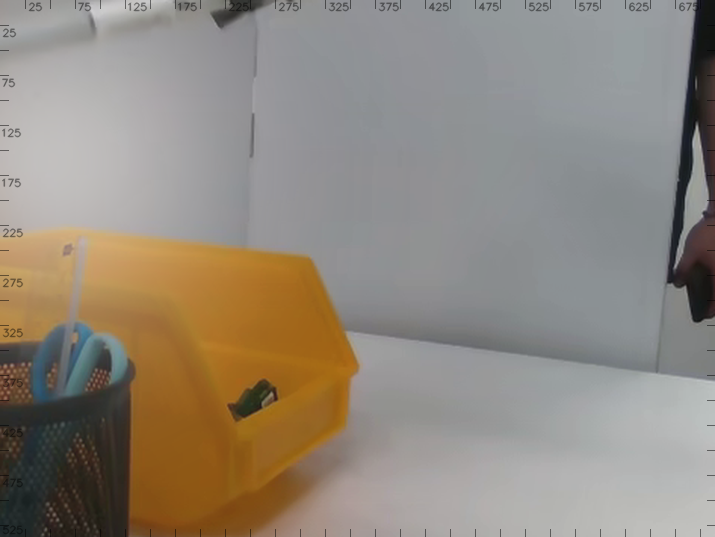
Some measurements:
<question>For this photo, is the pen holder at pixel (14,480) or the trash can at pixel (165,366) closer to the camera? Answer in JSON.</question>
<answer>{"answer": "pen holder"}</answer>
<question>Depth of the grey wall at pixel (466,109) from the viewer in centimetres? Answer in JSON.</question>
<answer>{"answer_cm": 83.3}</answer>
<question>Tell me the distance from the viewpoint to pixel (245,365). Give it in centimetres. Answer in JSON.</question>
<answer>{"answer_cm": 54.9}</answer>
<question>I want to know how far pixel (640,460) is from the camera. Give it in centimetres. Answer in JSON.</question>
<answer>{"answer_cm": 58.6}</answer>
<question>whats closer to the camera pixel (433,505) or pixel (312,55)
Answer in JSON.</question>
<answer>{"answer": "pixel (433,505)"}</answer>
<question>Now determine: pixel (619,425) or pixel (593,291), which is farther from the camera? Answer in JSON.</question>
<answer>{"answer": "pixel (593,291)"}</answer>
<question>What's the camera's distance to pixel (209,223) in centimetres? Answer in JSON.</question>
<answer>{"answer_cm": 84.6}</answer>
